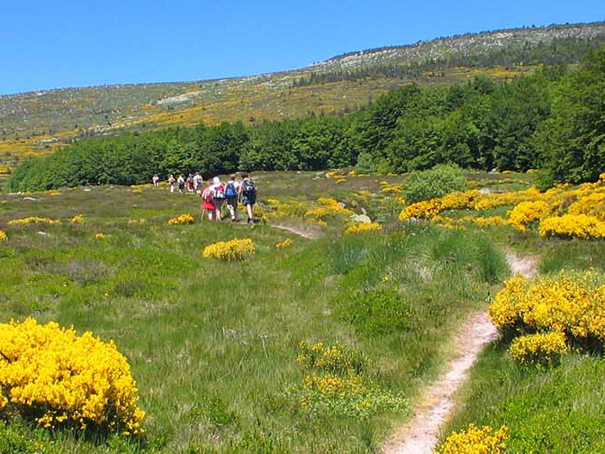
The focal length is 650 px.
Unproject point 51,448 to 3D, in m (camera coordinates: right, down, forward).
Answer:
(-2.23, 1.96, 5.72)

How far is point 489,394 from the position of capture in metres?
7.66

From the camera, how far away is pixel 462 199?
99.4ft

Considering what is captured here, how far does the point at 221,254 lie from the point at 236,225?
6.92 m

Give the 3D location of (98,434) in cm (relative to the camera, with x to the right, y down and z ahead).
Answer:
(-197, 200, 623)

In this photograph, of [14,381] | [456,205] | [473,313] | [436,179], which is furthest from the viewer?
[436,179]

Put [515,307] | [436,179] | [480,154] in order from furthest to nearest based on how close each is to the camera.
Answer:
[480,154] → [436,179] → [515,307]

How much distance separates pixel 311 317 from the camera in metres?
11.5

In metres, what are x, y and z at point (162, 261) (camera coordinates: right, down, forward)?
(-3.61, 0.89, 16.66)

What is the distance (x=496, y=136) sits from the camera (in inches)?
3061

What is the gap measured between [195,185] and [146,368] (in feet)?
154

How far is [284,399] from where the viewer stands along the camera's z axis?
7681mm

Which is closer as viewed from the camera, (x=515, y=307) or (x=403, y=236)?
(x=515, y=307)

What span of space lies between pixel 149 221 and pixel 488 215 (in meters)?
14.1

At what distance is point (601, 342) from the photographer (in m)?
8.52

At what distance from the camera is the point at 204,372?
8.62m

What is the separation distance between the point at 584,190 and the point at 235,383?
25297mm

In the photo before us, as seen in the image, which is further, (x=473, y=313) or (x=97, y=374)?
(x=473, y=313)

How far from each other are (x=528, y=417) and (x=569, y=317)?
2402 millimetres

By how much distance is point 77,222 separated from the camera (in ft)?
91.3

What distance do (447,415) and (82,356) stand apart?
4.06 meters

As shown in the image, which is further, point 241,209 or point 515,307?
point 241,209

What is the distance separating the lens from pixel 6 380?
244 inches
